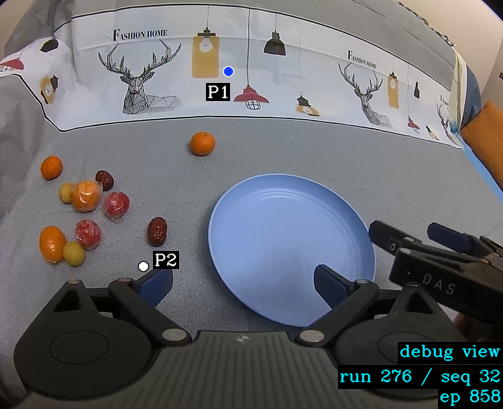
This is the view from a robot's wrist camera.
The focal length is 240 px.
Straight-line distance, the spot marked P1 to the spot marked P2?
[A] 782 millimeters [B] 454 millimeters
B
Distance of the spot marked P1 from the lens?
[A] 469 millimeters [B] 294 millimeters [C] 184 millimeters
A
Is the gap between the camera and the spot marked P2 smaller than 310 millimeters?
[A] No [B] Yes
B
